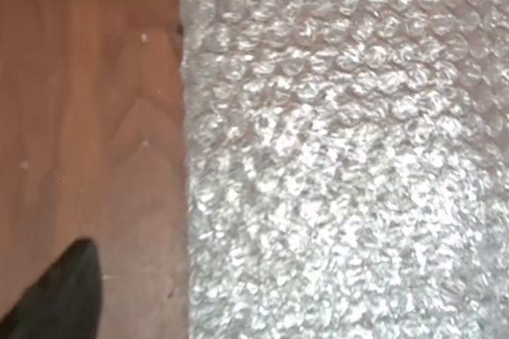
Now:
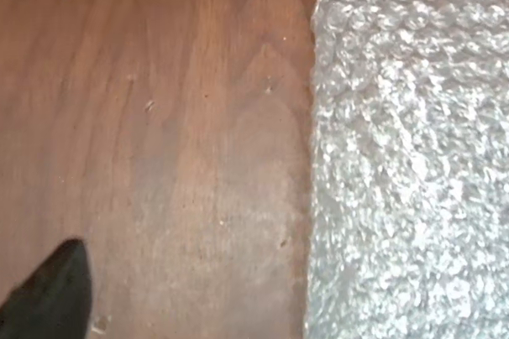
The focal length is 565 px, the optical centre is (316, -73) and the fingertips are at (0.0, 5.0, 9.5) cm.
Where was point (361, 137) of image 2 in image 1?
[241, 185]
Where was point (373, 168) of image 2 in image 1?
[256, 216]
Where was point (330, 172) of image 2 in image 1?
[209, 222]
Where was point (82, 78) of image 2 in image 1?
out of view
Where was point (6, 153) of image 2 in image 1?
out of view
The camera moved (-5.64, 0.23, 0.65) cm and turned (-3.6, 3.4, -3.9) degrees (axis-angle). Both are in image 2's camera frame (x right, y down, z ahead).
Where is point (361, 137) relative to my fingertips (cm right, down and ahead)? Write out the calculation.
Same point in image 1: (241, 185)
Lens distortion: small
Corrected for the turn = (241, 185) rotated by (3.6, -3.4, 3.9) degrees = (193, 139)
Shift in x = 193 − 361 = -168 px
Pixels from centre = 193 − 316 = -123 px
Depth = (focal length × move right − pixels from centre × move ahead) / shift = (565 × (-5.64) − (-123) × 0.65) / (-168) = (-3186.6 − (-79.95)) / (-168) = -3106.65 / (-168) = 18.5 cm
Right of the camera ≈ 1.5 cm
Down from the camera ≈ 6.5 cm
Offset = (right, down, depth) − fingertips = (1.5, 6.5, 18.5) − (0.0, 5.0, 9.5) = (1.5, 1.5, 9.0) cm
Between the fingers? no
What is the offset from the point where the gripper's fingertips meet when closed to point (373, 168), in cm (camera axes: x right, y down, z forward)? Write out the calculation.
Same point in image 1: (256, 216)
Lens distortion: small
Corrected for the turn = (256, 216) rotated by (3.6, -3.4, 3.9) degrees = (206, 169)
Shift in x = 206 − 373 = -167 px
Pixels from centre = 206 − 316 = -110 px
Depth = (focal length × move right − pixels from centre × move ahead) / shift = (565 × (-5.64) − (-110) × 0.65) / (-167) = (-3186.6 − (-71.5)) / (-167) = -3115.1 / (-167) = 18.7 cm
Right of the camera ≈ 1.9 cm
Down from the camera ≈ 7.5 cm
Offset = (right, down, depth) − fingertips = (1.9, 7.5, 18.7) − (0.0, 5.0, 9.5) = (1.9, 2.5, 9.2) cm
Between the fingers? no
